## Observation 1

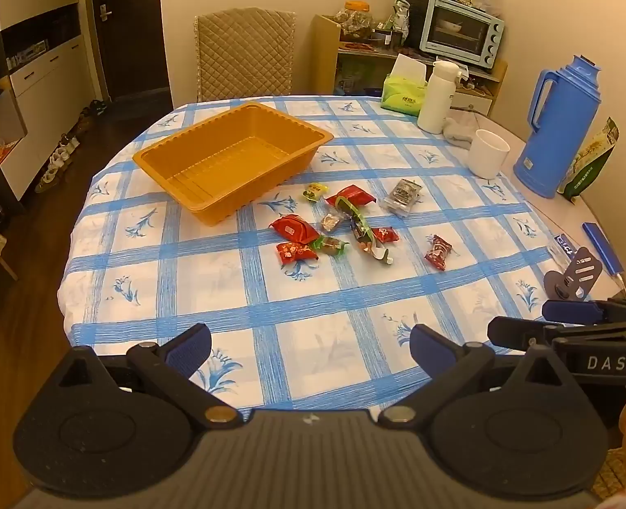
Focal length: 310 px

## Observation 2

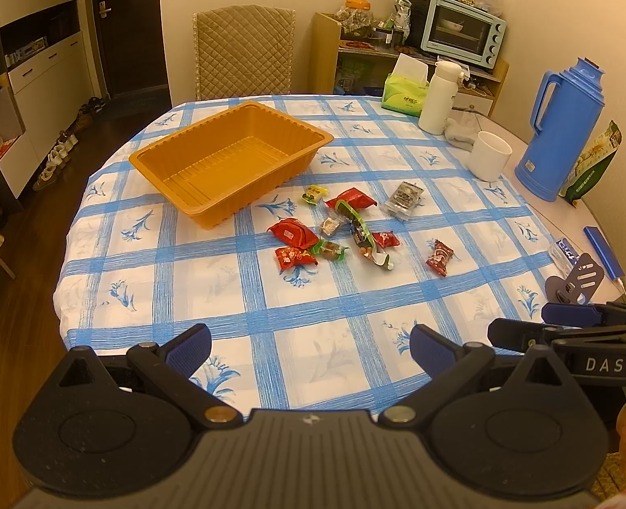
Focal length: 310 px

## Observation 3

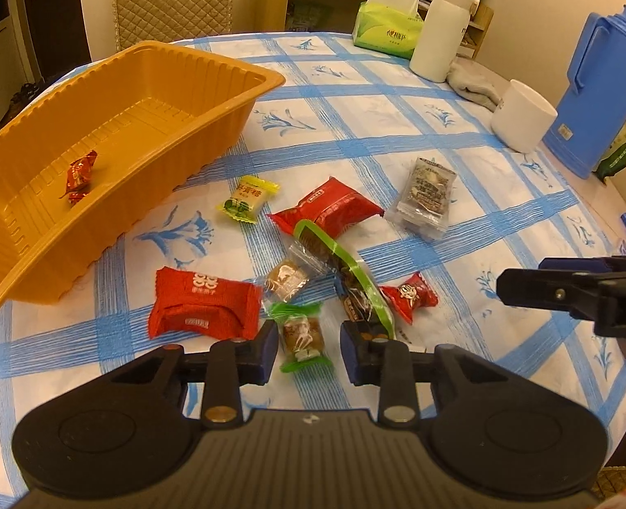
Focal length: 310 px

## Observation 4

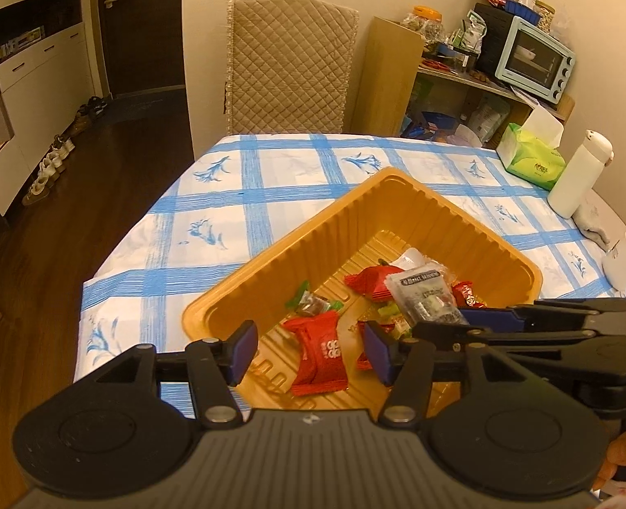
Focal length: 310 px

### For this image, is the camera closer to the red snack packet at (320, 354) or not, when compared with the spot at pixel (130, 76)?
Yes.

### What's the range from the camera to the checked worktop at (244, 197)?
0.361 m.

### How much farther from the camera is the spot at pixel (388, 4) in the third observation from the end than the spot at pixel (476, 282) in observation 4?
0.797 m.

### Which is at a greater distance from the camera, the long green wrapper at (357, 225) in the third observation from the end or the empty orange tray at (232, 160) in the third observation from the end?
The empty orange tray.

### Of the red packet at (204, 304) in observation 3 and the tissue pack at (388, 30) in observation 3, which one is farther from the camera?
The tissue pack.

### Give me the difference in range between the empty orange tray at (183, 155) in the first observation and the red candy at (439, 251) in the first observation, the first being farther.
0.086 m.

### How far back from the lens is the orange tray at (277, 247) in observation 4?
0.237 m.

